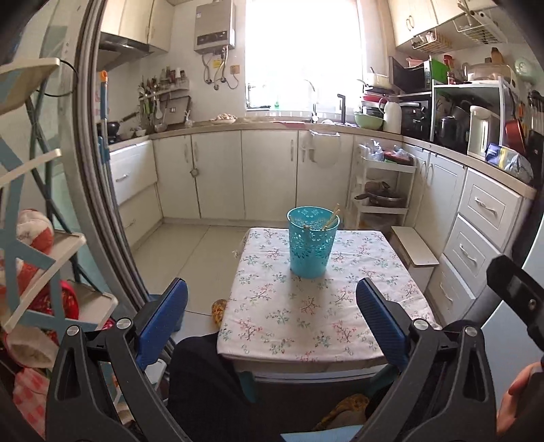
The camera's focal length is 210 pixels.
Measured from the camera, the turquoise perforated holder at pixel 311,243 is 48 cm away.
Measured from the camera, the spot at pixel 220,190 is 150 cm away.
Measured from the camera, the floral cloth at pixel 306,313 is 44 cm away.
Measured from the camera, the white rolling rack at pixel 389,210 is 116 cm away.
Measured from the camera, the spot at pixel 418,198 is 104 cm away.
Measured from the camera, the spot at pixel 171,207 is 161 cm away.
